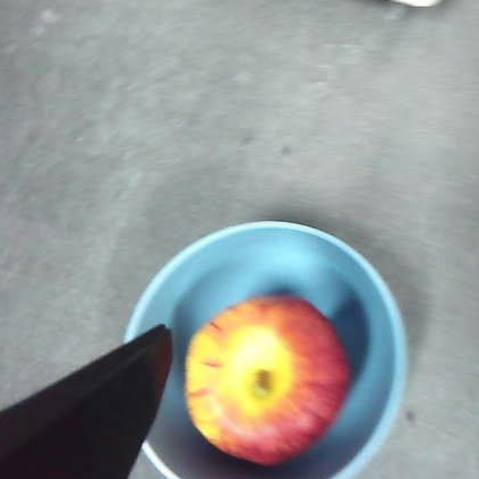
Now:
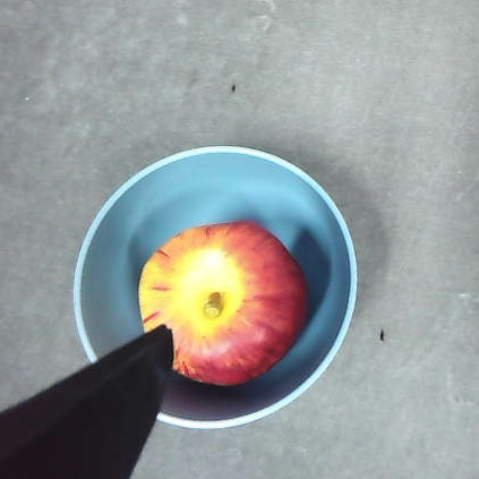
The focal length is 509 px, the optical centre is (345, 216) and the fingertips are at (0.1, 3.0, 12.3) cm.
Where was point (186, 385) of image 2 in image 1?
[222, 459]
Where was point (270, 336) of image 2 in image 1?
[314, 423]
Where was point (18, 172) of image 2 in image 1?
[63, 213]
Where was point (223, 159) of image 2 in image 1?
[276, 233]
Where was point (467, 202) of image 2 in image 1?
out of view
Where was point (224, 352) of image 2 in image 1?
[269, 436]
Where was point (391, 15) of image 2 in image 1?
[446, 95]
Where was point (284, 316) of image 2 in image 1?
[330, 403]
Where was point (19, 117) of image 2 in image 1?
[70, 156]
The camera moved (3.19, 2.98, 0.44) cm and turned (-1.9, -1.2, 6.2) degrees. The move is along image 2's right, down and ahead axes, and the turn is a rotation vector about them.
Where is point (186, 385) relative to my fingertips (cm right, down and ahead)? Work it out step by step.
In image 1: (222, 459)
Lens distortion: small
Without the rotation = (222, 459) rotated by (1.9, 1.2, -6.2) degrees = (260, 449)
Parallax in x = 260 − 186 = 74 px
Pixels from centre = 260 − 345 = -85 px
Depth = (focal length × move right − pixels from centre × move ahead) / parallax = (509 × 3.19 − (-85) × 0.44) / 74 = (1623.71 − (-37.4)) / 74 = 1661.11 / 74 = 22.4 cm
Right of the camera = (x − centre x) × depth / focal length = (186 − 345) × 22.4 / 509 = -7.0 cm
Down from the camera = (y − centre y) × depth / focal length = (385 − 216) × 22.4 / 509 = 7.4 cm
Offset = (right, down, depth) − fingertips = (-7.0, 7.4, 22.4) − (0.1, 3.0, 12.3) = (-7.1, 4.4, 10.1) cm
Between the fingers? no
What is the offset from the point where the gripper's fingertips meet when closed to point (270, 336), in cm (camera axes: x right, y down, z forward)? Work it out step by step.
In image 1: (314, 423)
Lens distortion: small
Without the rotation = (314, 423) rotated by (1.9, 1.2, -6.2) degrees = (346, 405)
Parallax in x = 346 − 270 = 76 px
Pixels from centre = 346 − 345 = 1 px
Depth = (focal length × move right − pixels from centre × move ahead) / parallax = (509 × 3.19 − 1 × 0.44) / 76 = (1623.71 − 0.44) / 76 = 1623.27 / 76 = 21.4 cm
Right of the camera = (x − centre x) × depth / focal length = (270 − 345) × 21.4 / 509 = -3.2 cm
Down from the camera = (y − centre y) × depth / focal length = (336 − 216) × 21.4 / 509 = 5.0 cm
Offset = (right, down, depth) − fingertips = (-3.2, 5.0, 21.4) − (0.1, 3.0, 12.3) = (-3.3, 2.0, 9.1) cm
Between the fingers? no
